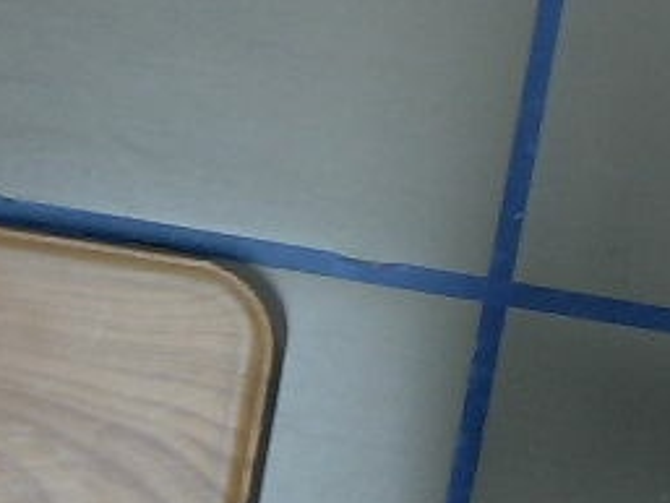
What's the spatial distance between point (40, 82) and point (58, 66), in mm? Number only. 9
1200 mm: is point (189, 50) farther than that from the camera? No.
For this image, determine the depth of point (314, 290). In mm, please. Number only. 481
